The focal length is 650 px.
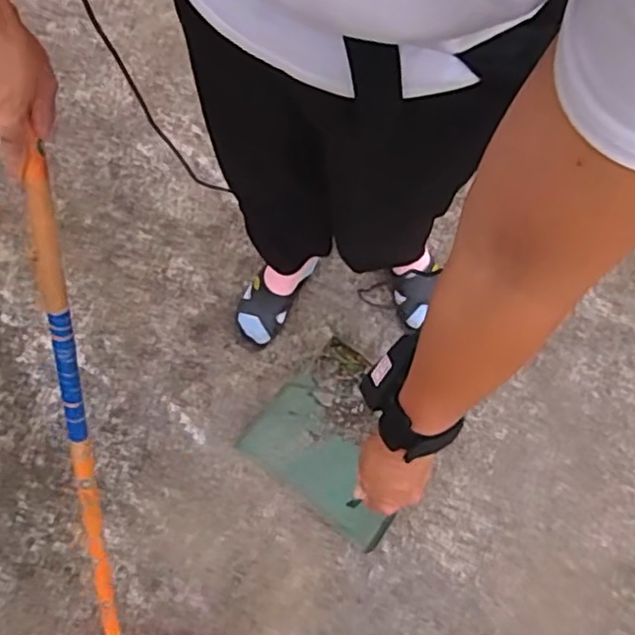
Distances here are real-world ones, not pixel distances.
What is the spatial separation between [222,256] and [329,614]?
2.122 feet

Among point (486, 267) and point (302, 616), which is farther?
point (302, 616)

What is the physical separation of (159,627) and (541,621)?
0.63 meters

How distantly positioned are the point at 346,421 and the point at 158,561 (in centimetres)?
39.7

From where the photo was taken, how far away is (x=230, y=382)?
3.755 feet

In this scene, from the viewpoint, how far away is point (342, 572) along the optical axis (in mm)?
1096

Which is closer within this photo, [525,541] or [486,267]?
[486,267]

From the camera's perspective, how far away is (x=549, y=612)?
1.08 meters

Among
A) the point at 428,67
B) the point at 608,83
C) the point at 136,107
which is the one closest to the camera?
the point at 608,83

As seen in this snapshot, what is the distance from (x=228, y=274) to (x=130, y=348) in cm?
22.0

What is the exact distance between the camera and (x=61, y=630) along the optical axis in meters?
1.06

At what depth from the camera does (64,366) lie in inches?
25.39

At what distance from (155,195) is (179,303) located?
210 mm

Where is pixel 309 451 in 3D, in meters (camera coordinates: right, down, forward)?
(-0.014, 0.233, 1.130)

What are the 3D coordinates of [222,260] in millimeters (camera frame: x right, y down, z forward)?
(-175, -104, 1185)

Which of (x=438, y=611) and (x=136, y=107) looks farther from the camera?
(x=136, y=107)

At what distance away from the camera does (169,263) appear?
1183 millimetres

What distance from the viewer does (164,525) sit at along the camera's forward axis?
3.620ft

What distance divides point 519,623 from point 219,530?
0.53m

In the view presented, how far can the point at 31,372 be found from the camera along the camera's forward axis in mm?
1125

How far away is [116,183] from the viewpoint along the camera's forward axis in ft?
3.94

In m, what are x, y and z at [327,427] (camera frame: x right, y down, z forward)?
(0.017, 0.192, 1.134)

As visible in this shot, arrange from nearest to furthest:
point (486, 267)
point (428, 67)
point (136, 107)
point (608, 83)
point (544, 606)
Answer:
point (608, 83) < point (486, 267) < point (428, 67) < point (544, 606) < point (136, 107)
